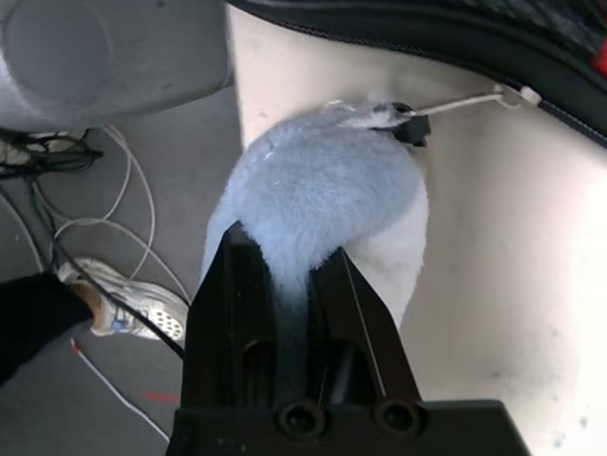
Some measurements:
Camera distance of the spot at pixel column 50, row 15? Reply in plain English.
Its depth is about 8.1 inches.
camera to the spot at pixel column 271, row 118 longer than camera to the spot at pixel column 466, row 56?
Yep.
The spot at pixel column 50, row 15 from the spot at pixel column 477, row 58, distance? Reply in plain English.
7.1 inches or so.
Is it the spot at pixel column 463, row 84 or the spot at pixel column 285, row 1 that's farther from the camera? Reply in plain English.
The spot at pixel column 463, row 84 is the more distant one.
